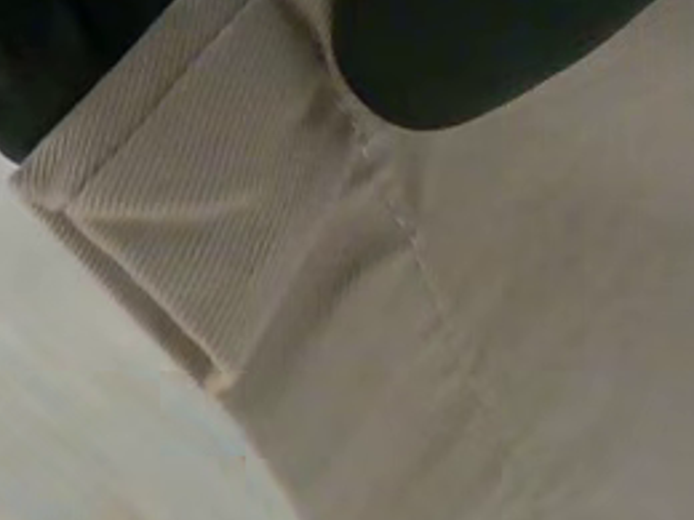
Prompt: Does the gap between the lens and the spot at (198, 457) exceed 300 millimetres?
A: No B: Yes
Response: B

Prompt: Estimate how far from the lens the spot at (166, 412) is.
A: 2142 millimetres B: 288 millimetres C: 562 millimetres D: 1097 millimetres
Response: C

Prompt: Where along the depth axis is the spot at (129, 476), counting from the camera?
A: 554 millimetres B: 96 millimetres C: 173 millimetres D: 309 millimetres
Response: A

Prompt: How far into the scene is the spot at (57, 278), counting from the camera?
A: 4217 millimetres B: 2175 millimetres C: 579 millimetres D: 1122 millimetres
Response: C

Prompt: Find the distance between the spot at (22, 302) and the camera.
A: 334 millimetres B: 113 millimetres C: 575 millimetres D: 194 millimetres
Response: C

